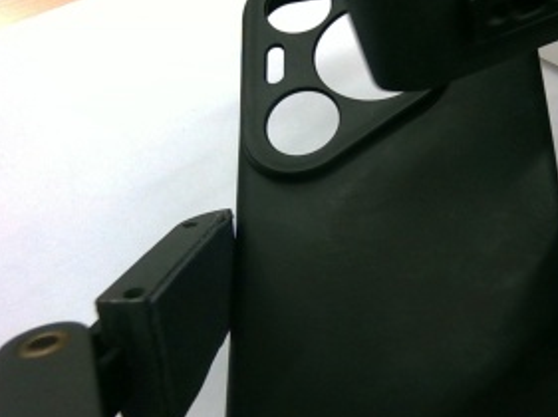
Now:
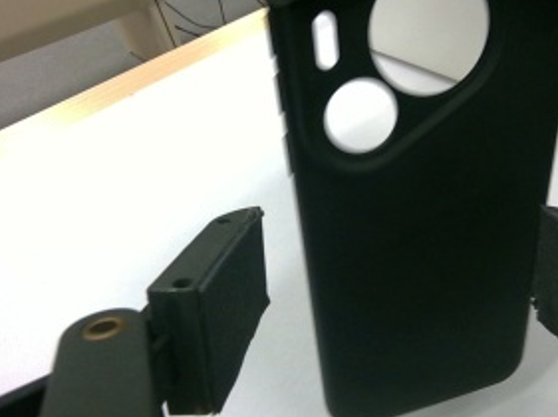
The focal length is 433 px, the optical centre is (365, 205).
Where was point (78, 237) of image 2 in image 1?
[29, 141]
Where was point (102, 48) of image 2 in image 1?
out of view
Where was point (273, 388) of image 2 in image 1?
hidden
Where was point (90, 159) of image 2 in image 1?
[47, 58]
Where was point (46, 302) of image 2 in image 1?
out of view
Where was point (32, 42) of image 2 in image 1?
out of view
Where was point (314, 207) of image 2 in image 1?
moved
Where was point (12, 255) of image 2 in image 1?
out of view
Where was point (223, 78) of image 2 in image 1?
out of view
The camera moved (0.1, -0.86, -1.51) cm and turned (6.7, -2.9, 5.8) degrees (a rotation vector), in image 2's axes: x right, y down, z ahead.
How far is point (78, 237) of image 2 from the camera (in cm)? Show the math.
Match in image 1: (29, 141)
Lens distortion: small
Without the rotation = (29, 141) rotated by (-6.7, 2.9, -5.8) degrees = (63, 225)
Parallax in x = 63 - 78 = -15 px
Pixels from centre = 63 - 365 = -302 px
Depth = (focal length · move right - pixels from centre · move ahead) / parallax = (433 · 0.1 - (-302) · (-1.51)) / (-15) = (43.3 - 456.02) / (-15) = -412.72 / (-15) = 27.5 cm
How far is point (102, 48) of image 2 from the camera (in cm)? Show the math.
Match in image 1: out of view, so can't triangulate
Depth by eye ≈ 196.2 cm
